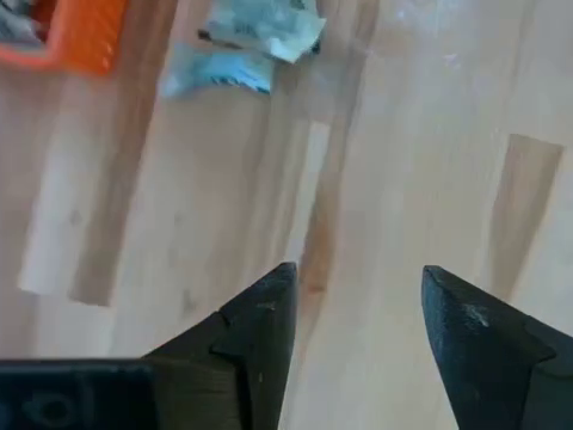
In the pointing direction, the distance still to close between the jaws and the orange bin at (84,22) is 8.4 cm.
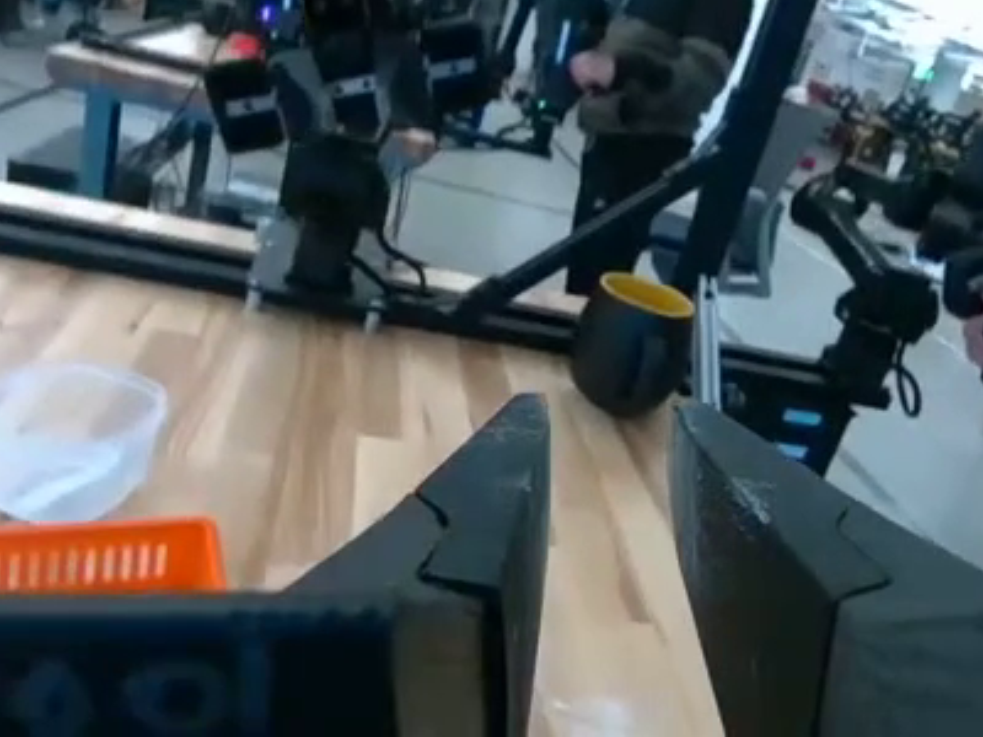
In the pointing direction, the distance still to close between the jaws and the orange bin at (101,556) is 18.4 cm.
